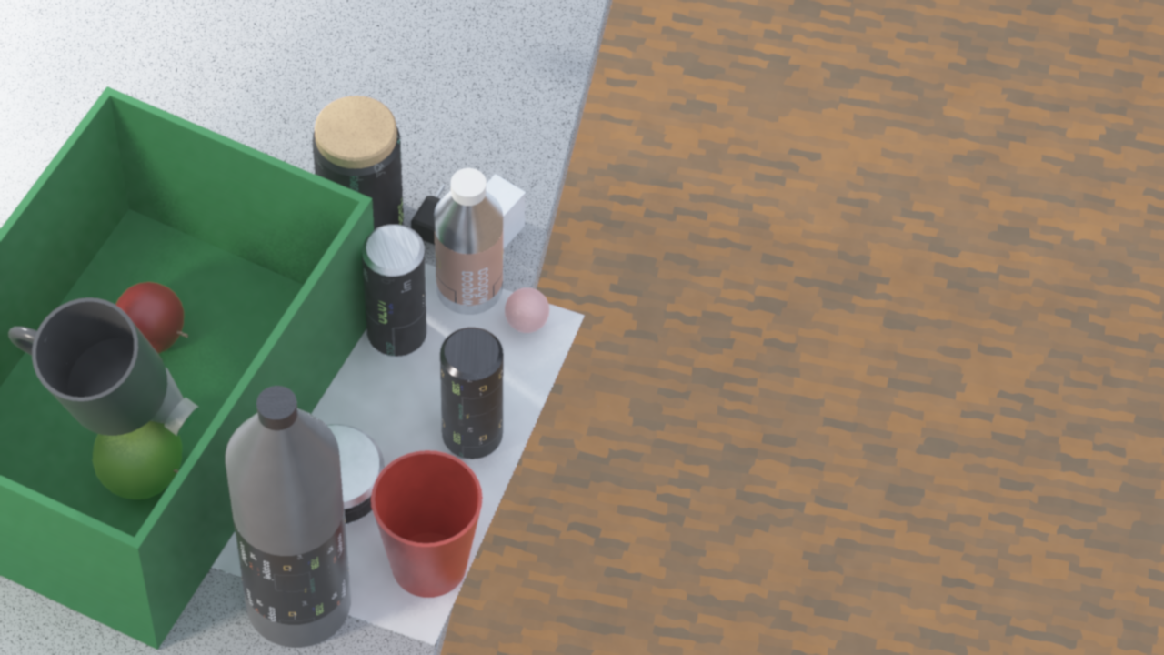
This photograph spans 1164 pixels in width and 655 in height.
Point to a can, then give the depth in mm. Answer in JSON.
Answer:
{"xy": [395, 290], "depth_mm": 2569}

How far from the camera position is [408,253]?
2.559m

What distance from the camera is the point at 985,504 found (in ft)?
11.831

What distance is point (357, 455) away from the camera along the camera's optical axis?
8.408 feet

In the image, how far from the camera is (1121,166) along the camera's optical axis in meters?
3.891

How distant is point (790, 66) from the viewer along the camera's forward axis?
396.8cm

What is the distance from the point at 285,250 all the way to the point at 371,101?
0.153m

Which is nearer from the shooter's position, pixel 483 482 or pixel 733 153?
pixel 483 482

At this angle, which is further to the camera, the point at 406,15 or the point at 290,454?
the point at 406,15

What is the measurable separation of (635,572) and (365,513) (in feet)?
3.347

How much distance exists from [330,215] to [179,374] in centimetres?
20.2

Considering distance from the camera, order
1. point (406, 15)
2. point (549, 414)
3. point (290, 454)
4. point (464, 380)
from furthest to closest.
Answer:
1. point (549, 414)
2. point (406, 15)
3. point (464, 380)
4. point (290, 454)

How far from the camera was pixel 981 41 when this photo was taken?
4000mm

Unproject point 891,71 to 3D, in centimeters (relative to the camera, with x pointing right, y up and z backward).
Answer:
(40.7, 33.6, -396.8)

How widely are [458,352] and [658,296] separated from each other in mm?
1273

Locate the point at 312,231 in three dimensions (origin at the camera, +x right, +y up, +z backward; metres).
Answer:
(-0.234, 0.083, -2.618)

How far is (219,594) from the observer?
99.48 inches

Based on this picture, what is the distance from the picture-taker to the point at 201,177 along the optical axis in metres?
2.635
